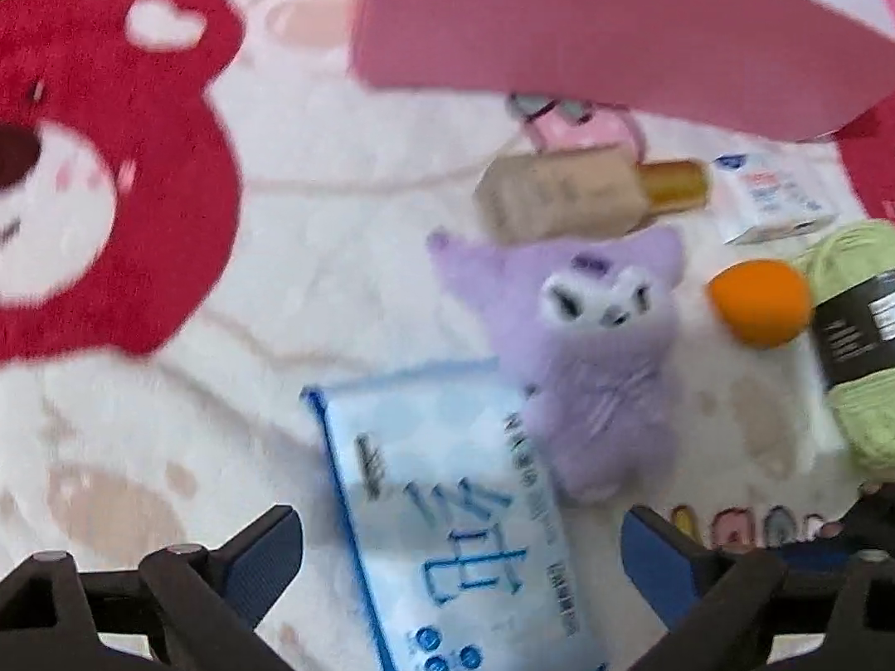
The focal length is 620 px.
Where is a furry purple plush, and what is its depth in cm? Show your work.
Pixel: (577, 318)
Opposite edges: (555, 240), (562, 491)
Apparent size = sqrt((562 - 555)^2 + (491 - 240)^2) = 251 px
Physical size: about 9.3 cm
Depth = focal length * physical size / apparent size = 620 * 9.3 / 251 = 23.0 cm
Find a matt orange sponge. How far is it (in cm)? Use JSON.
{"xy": [762, 299], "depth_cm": 24.9}
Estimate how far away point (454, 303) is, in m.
0.24
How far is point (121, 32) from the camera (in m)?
0.22
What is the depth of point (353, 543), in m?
0.19
